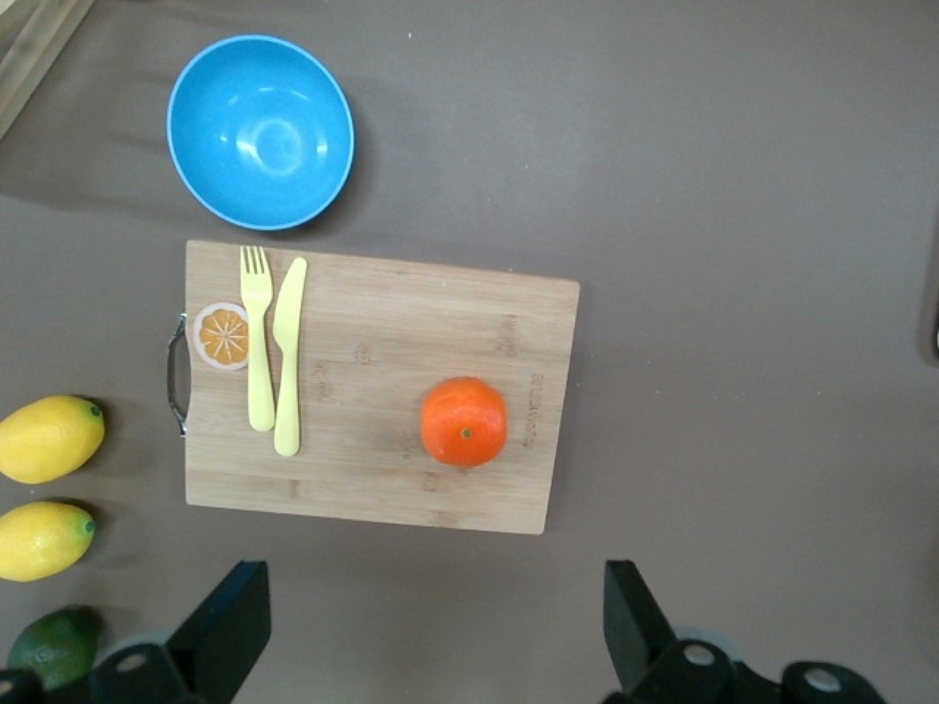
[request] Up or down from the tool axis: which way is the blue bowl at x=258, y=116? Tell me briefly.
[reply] Move up.
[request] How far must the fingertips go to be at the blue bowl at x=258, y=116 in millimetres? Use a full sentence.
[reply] Measured from the fingertips, the blue bowl is 409 mm away.
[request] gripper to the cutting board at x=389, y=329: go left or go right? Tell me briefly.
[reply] Measured against the claw, the cutting board lies left.
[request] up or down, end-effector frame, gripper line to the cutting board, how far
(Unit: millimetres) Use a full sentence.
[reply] Measured in the wrist cam image, the cutting board's vertical distance from the end effector's aim line is 58 mm up.
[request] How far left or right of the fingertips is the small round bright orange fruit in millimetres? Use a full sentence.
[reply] The left/right gap between the gripper fingers and the small round bright orange fruit measures 2 mm right.
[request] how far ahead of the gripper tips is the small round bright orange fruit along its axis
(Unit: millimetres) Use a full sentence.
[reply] Moving straight along its axis, the tool tip reaches the level of the small round bright orange fruit after 282 mm.
